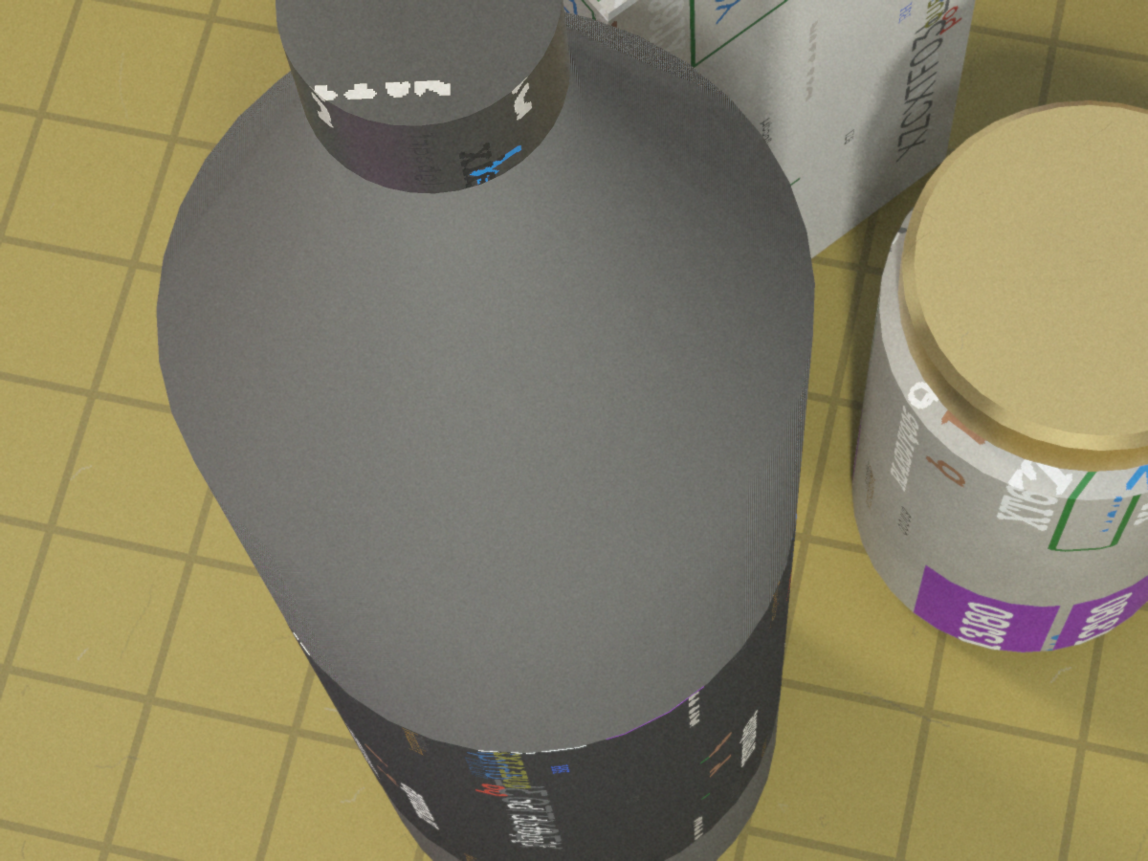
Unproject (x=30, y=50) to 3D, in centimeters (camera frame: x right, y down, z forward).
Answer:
(-13.3, -9.3, 62.0)

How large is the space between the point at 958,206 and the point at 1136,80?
0.169 m

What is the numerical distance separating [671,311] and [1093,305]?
0.526ft

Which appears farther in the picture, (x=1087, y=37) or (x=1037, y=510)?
(x=1087, y=37)

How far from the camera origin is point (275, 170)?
11.67 inches

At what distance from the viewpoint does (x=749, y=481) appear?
326mm

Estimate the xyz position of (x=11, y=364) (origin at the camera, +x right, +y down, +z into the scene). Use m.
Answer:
(-0.131, -0.015, 0.591)

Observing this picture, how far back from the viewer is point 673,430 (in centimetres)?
31.3

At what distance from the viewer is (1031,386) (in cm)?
43.9

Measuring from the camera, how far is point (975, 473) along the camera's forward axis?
0.458 meters

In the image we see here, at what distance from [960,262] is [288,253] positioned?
183 millimetres

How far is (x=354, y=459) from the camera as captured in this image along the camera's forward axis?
30.8cm

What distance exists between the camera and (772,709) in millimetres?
486

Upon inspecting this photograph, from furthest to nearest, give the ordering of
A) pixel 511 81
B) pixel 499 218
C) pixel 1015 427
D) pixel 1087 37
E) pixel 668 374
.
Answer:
pixel 1087 37, pixel 1015 427, pixel 668 374, pixel 499 218, pixel 511 81

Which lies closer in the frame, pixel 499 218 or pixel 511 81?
pixel 511 81

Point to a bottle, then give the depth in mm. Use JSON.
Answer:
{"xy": [508, 414], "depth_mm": 300}

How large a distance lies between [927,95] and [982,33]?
0.063 m

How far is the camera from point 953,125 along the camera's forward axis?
0.600 metres
